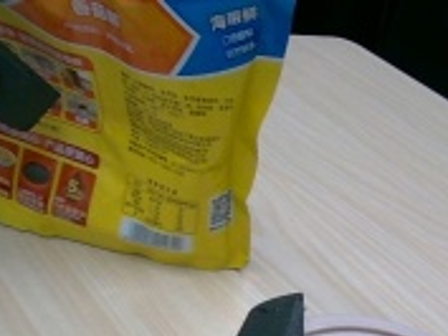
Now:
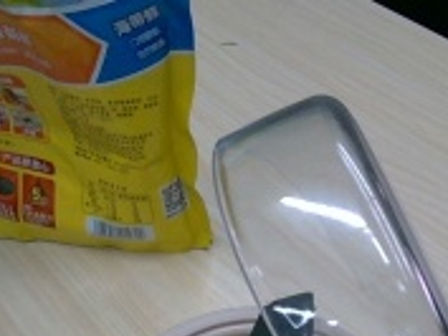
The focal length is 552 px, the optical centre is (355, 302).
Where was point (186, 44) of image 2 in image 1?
[276, 51]
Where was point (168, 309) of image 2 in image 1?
[198, 326]
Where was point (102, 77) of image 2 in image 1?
[185, 69]
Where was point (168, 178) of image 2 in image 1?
[221, 188]
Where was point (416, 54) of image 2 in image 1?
[437, 118]
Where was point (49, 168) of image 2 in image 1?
[94, 160]
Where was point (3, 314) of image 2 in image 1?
[17, 310]
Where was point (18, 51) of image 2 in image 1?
[101, 31]
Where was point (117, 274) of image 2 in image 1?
[145, 283]
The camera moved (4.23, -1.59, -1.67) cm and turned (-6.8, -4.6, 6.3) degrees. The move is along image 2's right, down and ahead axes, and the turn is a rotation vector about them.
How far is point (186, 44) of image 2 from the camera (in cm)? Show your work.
In image 1: (276, 51)
Lens distortion: small
Without the rotation = (276, 51) rotated by (6.8, 4.6, -6.3) degrees = (285, -21)
Parallax in x = 285 - 186 = 99 px
Pixels from centre = 285 - 355 = -70 px
Depth = (focal length × move right - pixels from centre × move ahead) / parallax = (552 × 4.23 - (-70) × (-1.67)) / 99 = (2334.96 - 116.9) / 99 = 2218.06 / 99 = 22.4 cm
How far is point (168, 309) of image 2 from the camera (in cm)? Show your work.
In image 1: (198, 326)
Lens distortion: small
Without the rotation = (198, 326) rotated by (6.8, 4.6, -6.3) degrees = (245, 275)
Parallax in x = 245 - 168 = 77 px
Pixels from centre = 245 - 355 = -110 px
Depth = (focal length × move right - pixels from centre × move ahead) / parallax = (552 × 4.23 - (-110) × (-1.67)) / 77 = (2334.96 - 183.7) / 77 = 2151.26 / 77 = 27.9 cm
